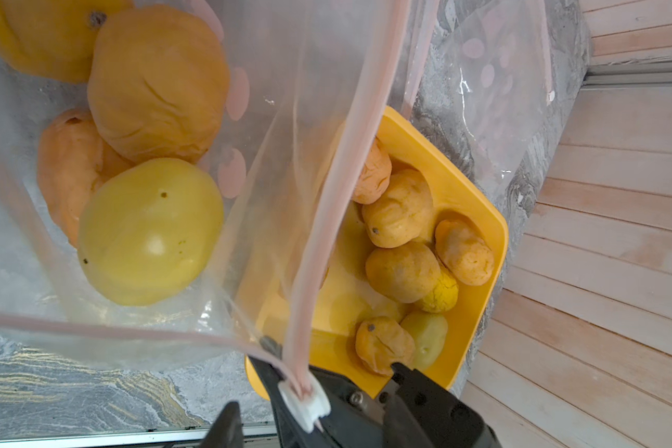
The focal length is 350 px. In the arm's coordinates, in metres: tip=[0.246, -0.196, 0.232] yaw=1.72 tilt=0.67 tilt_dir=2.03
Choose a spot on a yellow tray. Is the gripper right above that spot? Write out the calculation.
Yellow tray: at (351, 302)
Where the gripper would land: (193, 279)
Error right in the picture ≈ 0.212 m
Error up in the picture ≈ -0.131 m
Picture right, in the arm's axes = (cos(yaw), sin(yaw)) = (cos(1.72), sin(1.72)) = (-0.149, 0.989)
Picture up, in the arm's axes = (-sin(yaw), cos(yaw)) = (-0.989, -0.149)
Move = error right · picture right + error up · picture up = 0.212 · (-0.149, 0.989) + (-0.131) · (-0.989, -0.149) = (0.098, 0.229) m
Goal = tip + move = (0.246, -0.196) + (0.098, 0.229) = (0.344, 0.033) m
Distance to move = √(0.098² + 0.229²) = 0.249 m
Lined up (within 0.02 m)? 0.249 ≥ 0.02, so no
